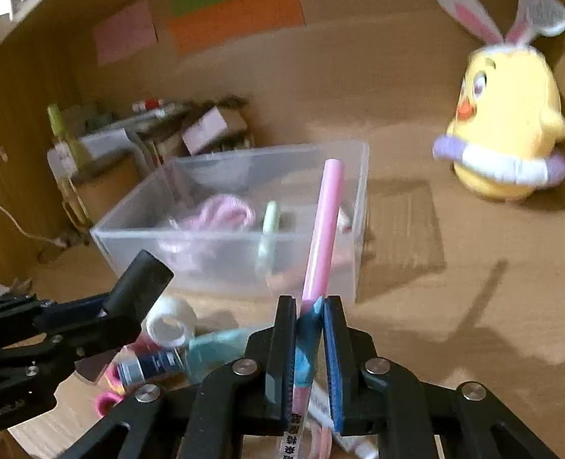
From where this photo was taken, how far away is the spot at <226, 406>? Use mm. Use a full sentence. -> The spot at <226, 406> is at a depth of 64 millimeters.
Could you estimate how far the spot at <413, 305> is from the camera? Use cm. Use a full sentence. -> Along the camera's viewing axis, the spot at <413, 305> is 22.5 centimeters out.
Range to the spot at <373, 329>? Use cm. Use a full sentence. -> In this image, the depth of the spot at <373, 329> is roughly 21.7 centimeters.
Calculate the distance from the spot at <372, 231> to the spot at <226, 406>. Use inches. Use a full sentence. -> The actual distance between the spot at <372, 231> and the spot at <226, 406> is close to 10.8 inches.
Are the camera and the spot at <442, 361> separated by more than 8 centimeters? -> yes
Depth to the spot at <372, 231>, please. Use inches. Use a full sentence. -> From the lens, the spot at <372, 231> is about 12.3 inches away.
